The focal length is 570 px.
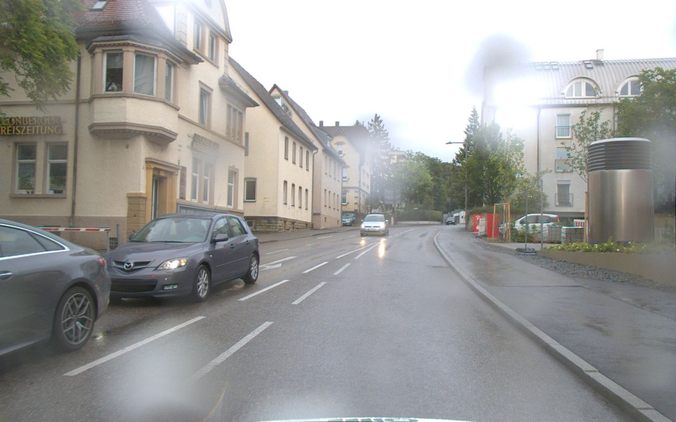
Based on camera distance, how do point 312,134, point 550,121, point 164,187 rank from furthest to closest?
point 312,134 > point 550,121 > point 164,187

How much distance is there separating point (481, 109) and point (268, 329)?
57844 mm

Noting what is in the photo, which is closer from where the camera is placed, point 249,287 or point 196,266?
point 196,266

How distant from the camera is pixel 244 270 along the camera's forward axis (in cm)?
1154

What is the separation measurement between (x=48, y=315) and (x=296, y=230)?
3794cm

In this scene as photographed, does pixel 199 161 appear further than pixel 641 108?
No

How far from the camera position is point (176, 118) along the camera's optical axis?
23.1 meters

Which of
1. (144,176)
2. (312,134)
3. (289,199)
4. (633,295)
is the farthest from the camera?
(312,134)

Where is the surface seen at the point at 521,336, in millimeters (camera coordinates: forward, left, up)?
(7293, -2283, -1579)

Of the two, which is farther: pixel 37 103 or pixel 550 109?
pixel 550 109

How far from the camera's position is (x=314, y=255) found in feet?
63.4

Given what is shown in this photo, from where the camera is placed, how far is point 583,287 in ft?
37.7

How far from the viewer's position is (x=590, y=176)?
17.4m

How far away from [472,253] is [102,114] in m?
14.6

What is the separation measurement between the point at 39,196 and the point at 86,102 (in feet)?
12.9

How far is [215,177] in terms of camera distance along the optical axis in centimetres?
2839

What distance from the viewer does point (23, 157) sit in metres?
23.1

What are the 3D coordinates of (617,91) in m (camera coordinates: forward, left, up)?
(49.35, -23.77, 9.57)

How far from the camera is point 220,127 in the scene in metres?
29.0

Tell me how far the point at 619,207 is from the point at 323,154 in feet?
124

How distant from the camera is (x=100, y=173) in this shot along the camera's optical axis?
21939mm

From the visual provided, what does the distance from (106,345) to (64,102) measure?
55.1ft

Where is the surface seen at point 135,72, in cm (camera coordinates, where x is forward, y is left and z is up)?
(2164, 792, 490)
